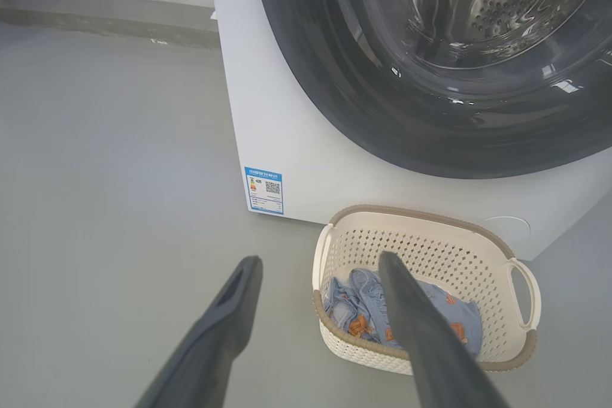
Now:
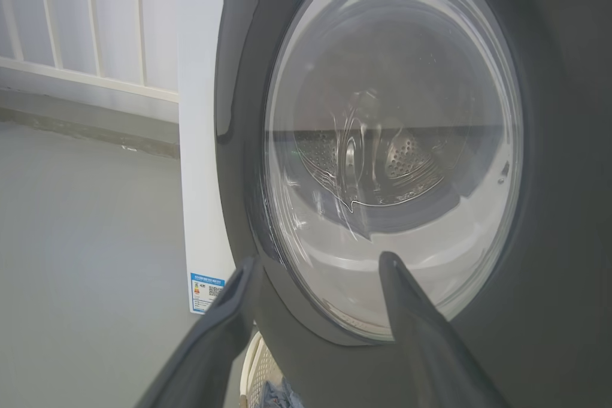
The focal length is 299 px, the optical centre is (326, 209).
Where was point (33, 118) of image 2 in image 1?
[56, 18]
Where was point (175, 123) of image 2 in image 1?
[201, 4]
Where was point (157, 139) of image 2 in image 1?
[186, 26]
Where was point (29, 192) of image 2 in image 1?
[69, 97]
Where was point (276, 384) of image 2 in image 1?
[344, 281]
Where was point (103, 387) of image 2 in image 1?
[175, 281]
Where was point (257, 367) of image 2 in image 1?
[326, 264]
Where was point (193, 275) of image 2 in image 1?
[247, 170]
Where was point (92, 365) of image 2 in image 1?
[162, 262]
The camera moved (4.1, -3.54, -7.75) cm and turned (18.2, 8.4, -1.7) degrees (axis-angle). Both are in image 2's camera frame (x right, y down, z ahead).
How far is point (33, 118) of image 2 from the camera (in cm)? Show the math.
Match in image 1: (56, 18)
Lens distortion: too large to triangulate
Depth by eye: about 104.5 cm
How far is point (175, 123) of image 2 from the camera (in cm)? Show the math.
Match in image 1: (201, 4)
Lens distortion: too large to triangulate
Depth by eye: about 121.0 cm
